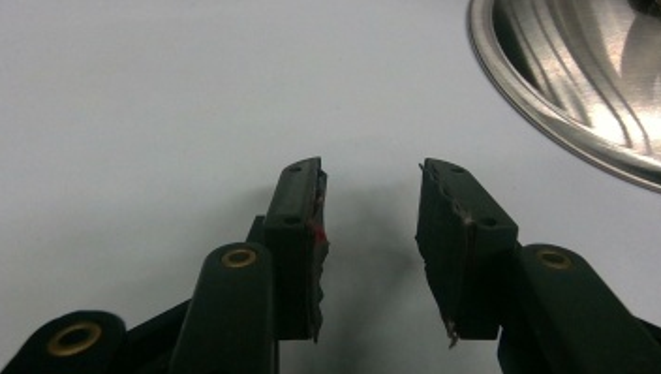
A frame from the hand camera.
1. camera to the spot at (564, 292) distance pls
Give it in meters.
approximately 0.054 meters
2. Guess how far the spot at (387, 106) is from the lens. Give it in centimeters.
approximately 14.5 centimeters
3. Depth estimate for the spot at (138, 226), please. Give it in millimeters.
approximately 116 millimeters
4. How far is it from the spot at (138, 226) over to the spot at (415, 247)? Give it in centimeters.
approximately 7.9 centimeters
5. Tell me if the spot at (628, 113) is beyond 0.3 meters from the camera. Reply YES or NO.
NO
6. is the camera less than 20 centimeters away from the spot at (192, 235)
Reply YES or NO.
YES
